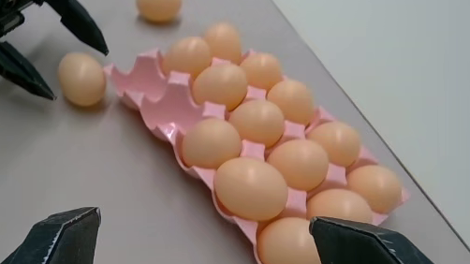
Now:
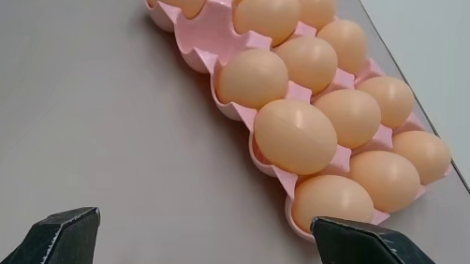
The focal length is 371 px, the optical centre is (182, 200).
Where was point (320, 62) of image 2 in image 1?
[268, 120]
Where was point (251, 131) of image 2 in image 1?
[212, 189]
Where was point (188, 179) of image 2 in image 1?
[165, 237]
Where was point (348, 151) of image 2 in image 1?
[303, 193]
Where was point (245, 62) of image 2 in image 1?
[200, 131]
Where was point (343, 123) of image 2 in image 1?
[295, 169]
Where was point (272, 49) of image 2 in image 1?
[228, 113]
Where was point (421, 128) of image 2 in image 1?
[374, 162]
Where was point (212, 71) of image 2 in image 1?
[174, 142]
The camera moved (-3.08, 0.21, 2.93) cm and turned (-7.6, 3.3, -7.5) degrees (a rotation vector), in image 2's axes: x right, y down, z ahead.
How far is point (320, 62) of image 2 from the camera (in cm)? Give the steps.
In image 1: (268, 120)
Lens distortion: small
Without the rotation = (268, 120) rotated by (7.6, -3.3, 7.5) degrees = (262, 79)
Parallax in x = 262 - 320 = -58 px
Pixels from centre = 262 - 182 = 80 px
Depth = (focal length × move right - pixels from centre × move ahead) / parallax = (371 × (-3.08) - 80 × 2.93) / (-58) = (-1142.68 - 234.4) / (-58) = -1377.08 / (-58) = 23.7 cm
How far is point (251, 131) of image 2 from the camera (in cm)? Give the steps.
In image 1: (212, 189)
Lens distortion: small
Without the rotation = (212, 189) rotated by (7.6, -3.3, 7.5) degrees = (195, 142)
Parallax in x = 195 - 251 = -56 px
Pixels from centre = 195 - 182 = 13 px
Depth = (focal length × move right - pixels from centre × move ahead) / parallax = (371 × (-3.08) - 13 × 2.93) / (-56) = (-1142.68 - 38.09) / (-56) = -1180.77 / (-56) = 21.1 cm
